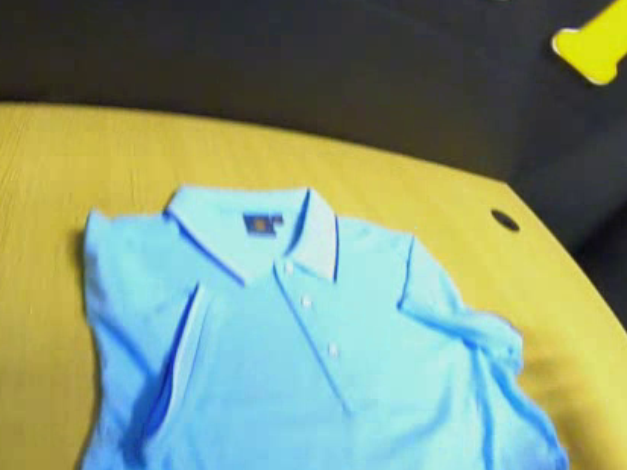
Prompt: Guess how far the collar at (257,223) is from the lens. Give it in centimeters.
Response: 45 cm.

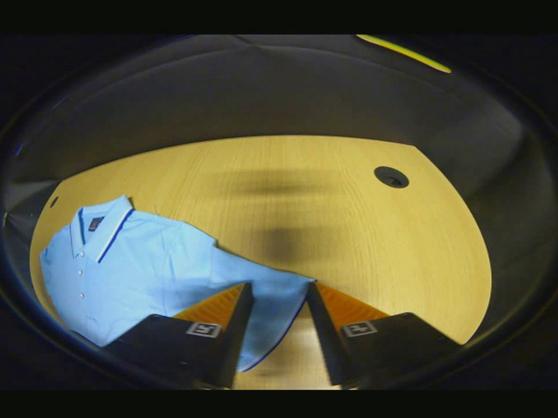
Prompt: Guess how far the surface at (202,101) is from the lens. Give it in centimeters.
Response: 24 cm.

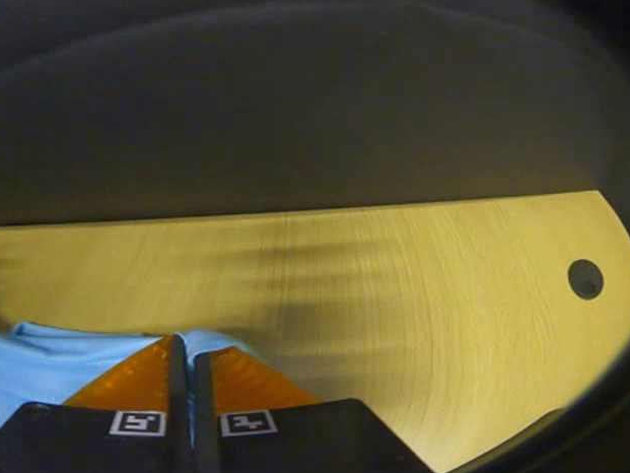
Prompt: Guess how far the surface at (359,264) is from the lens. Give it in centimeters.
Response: 31 cm.

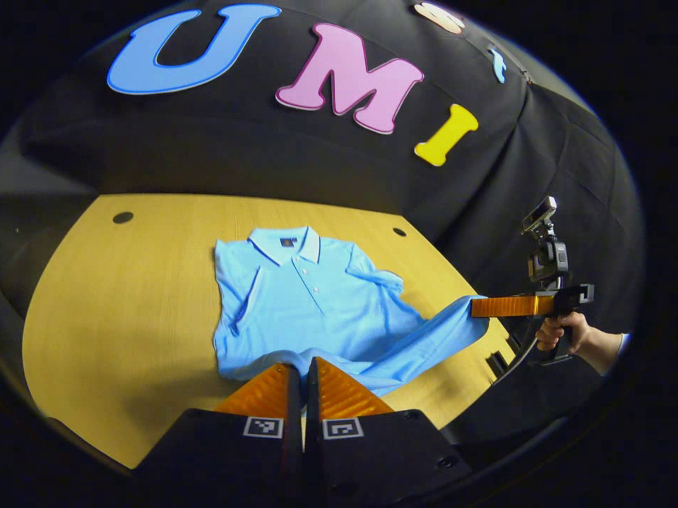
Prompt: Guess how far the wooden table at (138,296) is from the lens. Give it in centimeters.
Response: 24 cm.

